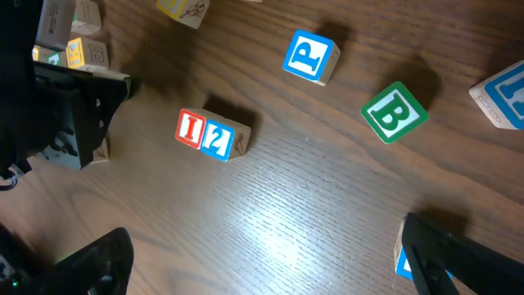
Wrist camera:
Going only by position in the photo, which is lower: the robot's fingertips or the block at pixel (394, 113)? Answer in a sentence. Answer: In the photo, the robot's fingertips appear lower than the block at pixel (394, 113).
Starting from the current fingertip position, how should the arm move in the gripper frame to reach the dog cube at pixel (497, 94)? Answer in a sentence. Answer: Seen from the gripper's frame, the fingertips reach the dog cube at pixel (497, 94) by moving 13.0 cm right, 3.7 cm up and 7.2 cm forward.
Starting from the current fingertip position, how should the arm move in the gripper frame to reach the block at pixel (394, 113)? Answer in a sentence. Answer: Seen from the gripper's frame, the fingertips reach the block at pixel (394, 113) by moving 8.4 cm right, 2.1 cm up and 8.9 cm forward.
